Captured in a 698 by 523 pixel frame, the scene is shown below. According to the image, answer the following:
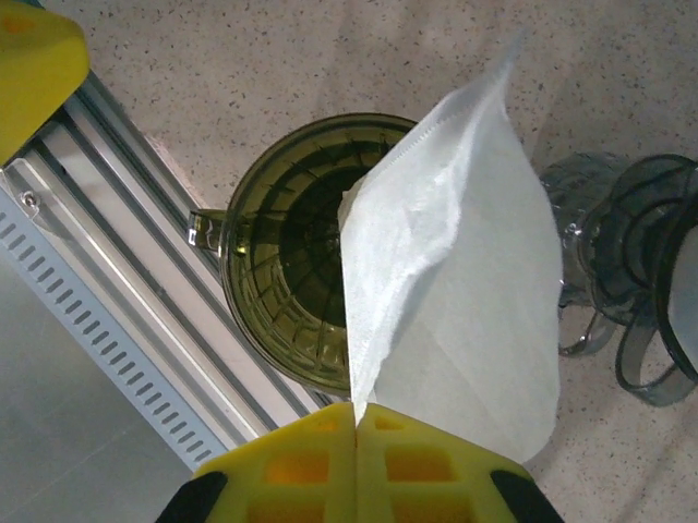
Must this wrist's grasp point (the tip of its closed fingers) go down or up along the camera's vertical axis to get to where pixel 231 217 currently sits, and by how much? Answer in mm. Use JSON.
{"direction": "up", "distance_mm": 52}

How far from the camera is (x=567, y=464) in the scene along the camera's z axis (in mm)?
359

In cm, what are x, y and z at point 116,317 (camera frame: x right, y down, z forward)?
(-19.1, 4.2, 34.5)

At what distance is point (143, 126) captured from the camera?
31.6 centimetres

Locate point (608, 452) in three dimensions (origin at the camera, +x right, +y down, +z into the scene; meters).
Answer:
(0.217, 0.157, 0.356)

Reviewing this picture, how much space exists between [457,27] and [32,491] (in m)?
0.523

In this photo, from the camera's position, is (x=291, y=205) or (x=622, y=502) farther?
(x=622, y=502)

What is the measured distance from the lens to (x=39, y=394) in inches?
14.34

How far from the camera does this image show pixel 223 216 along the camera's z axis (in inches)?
6.36

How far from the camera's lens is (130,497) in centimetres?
38.2

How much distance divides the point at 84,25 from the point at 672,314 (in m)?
0.391

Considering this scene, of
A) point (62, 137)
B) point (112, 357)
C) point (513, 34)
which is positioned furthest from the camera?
point (112, 357)

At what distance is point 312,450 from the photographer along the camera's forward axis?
7.1cm

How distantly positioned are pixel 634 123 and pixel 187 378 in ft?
1.301

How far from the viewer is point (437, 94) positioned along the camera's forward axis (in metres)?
0.306

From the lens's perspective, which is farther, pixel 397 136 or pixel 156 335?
pixel 156 335

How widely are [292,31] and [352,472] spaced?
31.1cm

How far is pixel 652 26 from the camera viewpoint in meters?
0.293

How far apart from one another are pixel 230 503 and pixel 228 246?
0.362 ft

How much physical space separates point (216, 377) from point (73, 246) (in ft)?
0.503

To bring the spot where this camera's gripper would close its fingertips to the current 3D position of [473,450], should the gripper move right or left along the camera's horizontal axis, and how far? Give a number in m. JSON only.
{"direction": "right", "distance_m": 0.018}

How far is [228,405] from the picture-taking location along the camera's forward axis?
35.5 cm

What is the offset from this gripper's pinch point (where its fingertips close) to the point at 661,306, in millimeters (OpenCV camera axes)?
(113, -20, 62)

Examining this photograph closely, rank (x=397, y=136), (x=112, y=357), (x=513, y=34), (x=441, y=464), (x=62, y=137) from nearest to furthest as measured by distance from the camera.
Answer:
(x=441, y=464), (x=397, y=136), (x=513, y=34), (x=62, y=137), (x=112, y=357)

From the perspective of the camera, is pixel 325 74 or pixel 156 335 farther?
pixel 156 335

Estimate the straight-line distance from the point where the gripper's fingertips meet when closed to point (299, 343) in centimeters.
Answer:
8.6

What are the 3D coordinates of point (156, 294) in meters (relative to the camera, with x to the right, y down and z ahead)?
(-0.155, 0.023, 0.341)
